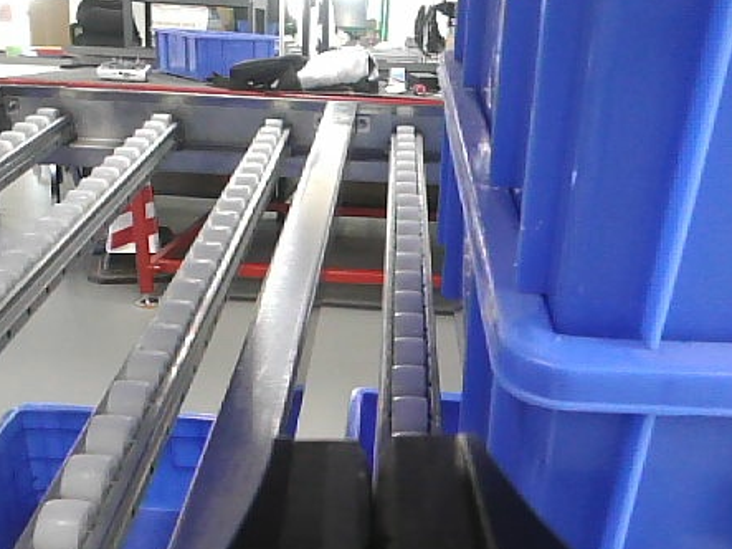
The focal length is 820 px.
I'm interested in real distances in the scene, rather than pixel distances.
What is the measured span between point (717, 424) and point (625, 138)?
9.0cm

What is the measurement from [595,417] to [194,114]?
963 mm

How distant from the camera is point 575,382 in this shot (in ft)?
0.746

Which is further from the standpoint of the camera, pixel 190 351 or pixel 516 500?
pixel 190 351

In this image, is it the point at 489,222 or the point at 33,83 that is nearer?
the point at 489,222

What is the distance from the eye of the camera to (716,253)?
227 millimetres

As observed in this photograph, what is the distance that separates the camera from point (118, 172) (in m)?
0.895

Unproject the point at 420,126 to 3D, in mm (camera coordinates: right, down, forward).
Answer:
(76, -206, 1133)

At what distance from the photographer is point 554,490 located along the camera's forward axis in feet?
0.846

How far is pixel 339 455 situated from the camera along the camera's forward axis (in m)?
0.105

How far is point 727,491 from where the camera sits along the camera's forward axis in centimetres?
25.1

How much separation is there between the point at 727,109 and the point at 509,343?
8.5 cm

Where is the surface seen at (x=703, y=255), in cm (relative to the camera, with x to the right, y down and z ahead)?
(9.3, -0.5, 22.7)

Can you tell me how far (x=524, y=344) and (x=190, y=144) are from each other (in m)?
0.958

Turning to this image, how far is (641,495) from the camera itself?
0.253 m

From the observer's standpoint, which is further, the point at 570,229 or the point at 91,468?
the point at 91,468

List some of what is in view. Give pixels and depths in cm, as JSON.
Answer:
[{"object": "tall blue bin", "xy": [679, 229], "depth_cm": 22.1}]

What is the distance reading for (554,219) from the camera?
24.9 centimetres
